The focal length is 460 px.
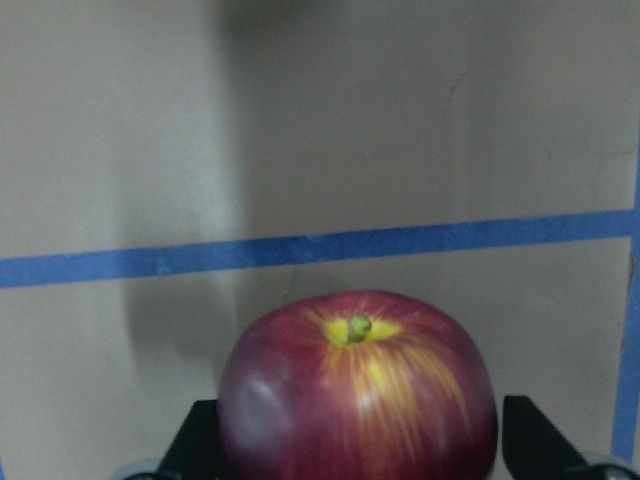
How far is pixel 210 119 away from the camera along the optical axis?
0.145m

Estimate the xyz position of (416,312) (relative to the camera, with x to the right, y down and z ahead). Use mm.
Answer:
(30, 23, 149)

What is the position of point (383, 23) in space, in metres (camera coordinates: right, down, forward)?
(0.019, -0.067, 0.143)

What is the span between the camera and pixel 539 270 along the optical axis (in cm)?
16.6

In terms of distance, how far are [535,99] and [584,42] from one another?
0.91 inches

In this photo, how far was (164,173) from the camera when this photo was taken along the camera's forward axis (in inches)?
5.79

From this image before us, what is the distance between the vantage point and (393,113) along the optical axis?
14.9cm

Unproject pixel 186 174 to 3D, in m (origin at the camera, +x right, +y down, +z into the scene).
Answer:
(-0.043, -0.021, 0.148)

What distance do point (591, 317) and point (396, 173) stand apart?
3.66 inches

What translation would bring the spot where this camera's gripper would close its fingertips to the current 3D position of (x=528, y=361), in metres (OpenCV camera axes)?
(0.065, -0.012, 0.014)

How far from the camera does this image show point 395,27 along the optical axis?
14.3cm

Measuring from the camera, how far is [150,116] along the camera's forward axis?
0.143 metres

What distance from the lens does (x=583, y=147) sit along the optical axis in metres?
0.157

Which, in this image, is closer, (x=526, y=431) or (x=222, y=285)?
(x=526, y=431)

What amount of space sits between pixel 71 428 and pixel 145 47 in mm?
132

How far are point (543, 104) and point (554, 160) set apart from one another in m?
0.019

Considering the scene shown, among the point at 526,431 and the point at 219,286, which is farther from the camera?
the point at 219,286

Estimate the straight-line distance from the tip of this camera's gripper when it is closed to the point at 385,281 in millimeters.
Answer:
45

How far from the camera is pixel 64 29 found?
0.135 m

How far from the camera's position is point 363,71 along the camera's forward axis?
0.477 ft

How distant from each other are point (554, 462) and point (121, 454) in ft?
0.469

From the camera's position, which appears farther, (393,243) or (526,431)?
(393,243)

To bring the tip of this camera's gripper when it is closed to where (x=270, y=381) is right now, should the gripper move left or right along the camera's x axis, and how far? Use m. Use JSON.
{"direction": "left", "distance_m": 0.027}

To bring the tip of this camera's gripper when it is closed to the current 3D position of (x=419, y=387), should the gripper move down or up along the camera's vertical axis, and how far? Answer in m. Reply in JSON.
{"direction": "up", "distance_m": 0.018}

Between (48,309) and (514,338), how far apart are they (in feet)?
0.536
